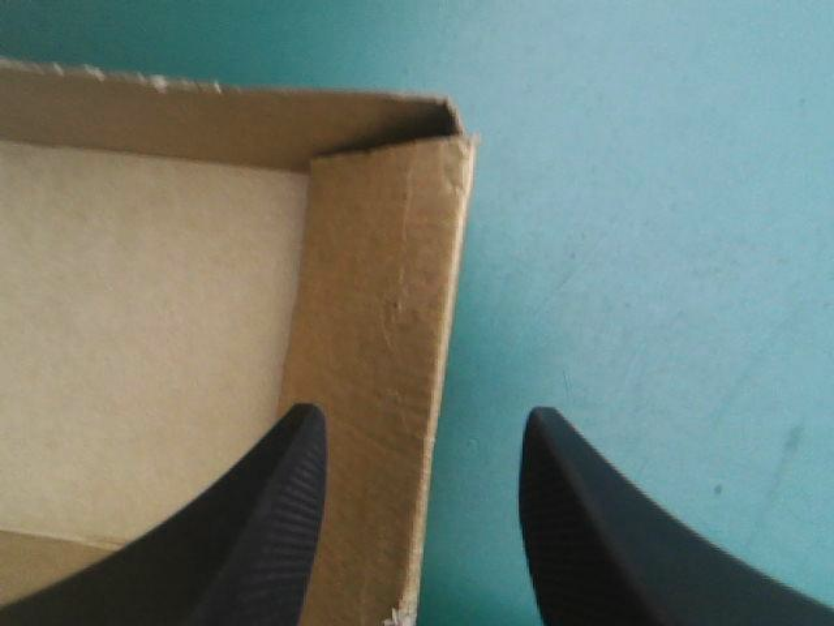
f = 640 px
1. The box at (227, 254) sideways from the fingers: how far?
Probably 8.3 cm left.
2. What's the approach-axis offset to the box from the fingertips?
16.0 cm or so.
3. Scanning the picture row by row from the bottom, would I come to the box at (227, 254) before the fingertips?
No.
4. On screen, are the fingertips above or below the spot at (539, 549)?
In the picture, the fingertips are above the spot at (539, 549).
